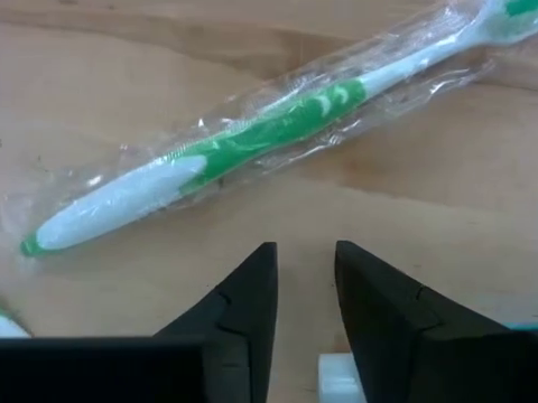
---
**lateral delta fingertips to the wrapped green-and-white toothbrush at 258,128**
1.6 centimetres left

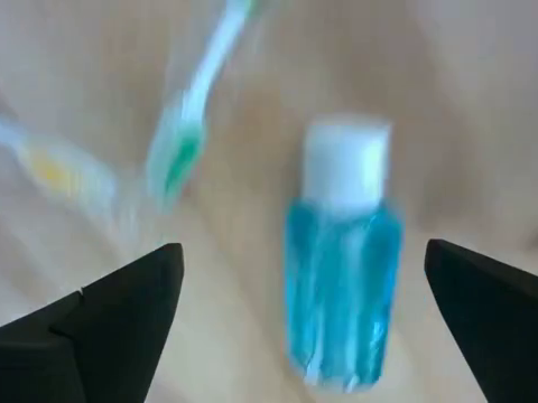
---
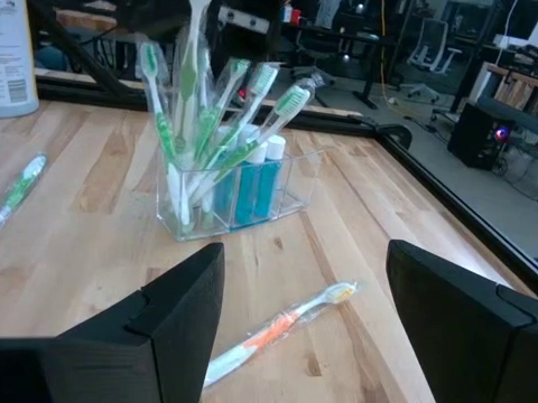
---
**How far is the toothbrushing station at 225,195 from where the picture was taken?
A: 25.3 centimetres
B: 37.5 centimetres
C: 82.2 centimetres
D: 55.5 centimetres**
B

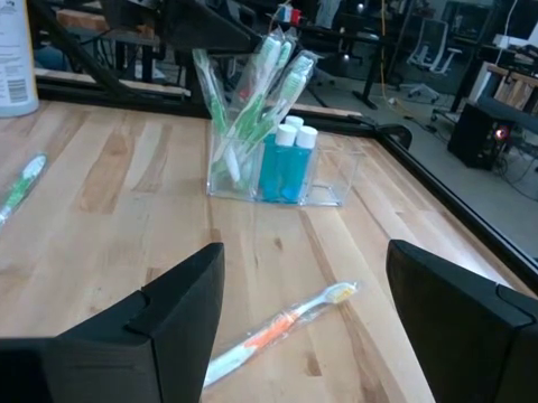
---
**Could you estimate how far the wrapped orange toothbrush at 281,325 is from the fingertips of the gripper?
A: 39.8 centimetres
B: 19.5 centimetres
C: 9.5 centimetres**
B

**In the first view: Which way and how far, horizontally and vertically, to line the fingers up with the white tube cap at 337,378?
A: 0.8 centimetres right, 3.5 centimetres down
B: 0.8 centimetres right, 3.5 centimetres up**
A

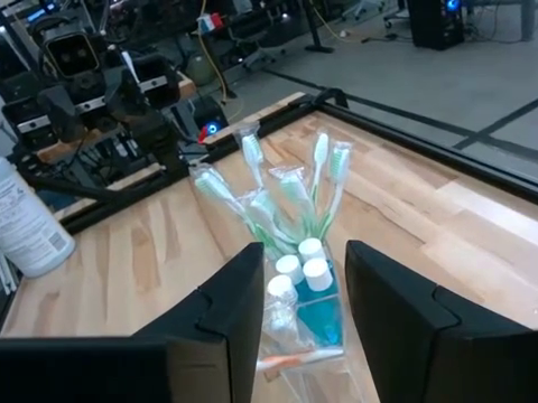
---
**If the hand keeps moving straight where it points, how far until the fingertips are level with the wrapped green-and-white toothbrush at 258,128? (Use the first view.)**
1.1 centimetres

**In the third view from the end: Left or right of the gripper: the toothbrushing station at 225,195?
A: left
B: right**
A

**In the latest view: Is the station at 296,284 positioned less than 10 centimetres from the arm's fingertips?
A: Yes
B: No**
B

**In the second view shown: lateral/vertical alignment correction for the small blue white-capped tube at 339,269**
0.9 centimetres right, 0.6 centimetres down

